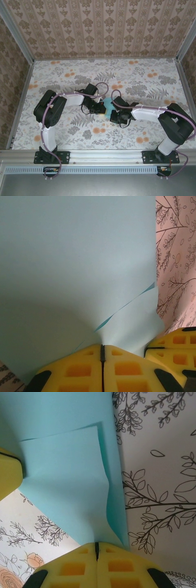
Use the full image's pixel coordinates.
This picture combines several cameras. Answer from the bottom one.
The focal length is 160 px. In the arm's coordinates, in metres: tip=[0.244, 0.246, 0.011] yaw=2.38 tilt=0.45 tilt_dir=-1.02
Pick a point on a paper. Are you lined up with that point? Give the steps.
Paper: at (65, 473)
Spot straight below the gripper: (98, 549)
Offset right in the image ≈ -0.017 m
Offset up in the image ≈ 0.045 m
Image right, in the arm's axes = (cos(yaw), sin(yaw)) = (cos(2.38), sin(2.38)) = (-0.724, 0.690)
Image up, in the arm's axes = (-sin(yaw), cos(yaw)) = (-0.690, -0.724)
Move = offset right * image right + offset up * image up = -0.017 * (-0.724, 0.690) + 0.045 * (-0.690, -0.724) = (-0.019, -0.044) m
Goal = tip + move = (0.244, 0.246) + (-0.019, -0.044) = (0.225, 0.202) m
Length of the move = sqrt((-0.019)^2 + (-0.044)^2) = 0.048 m
Lined up (within 0.02 m)? 0.048 >= 0.02, so no
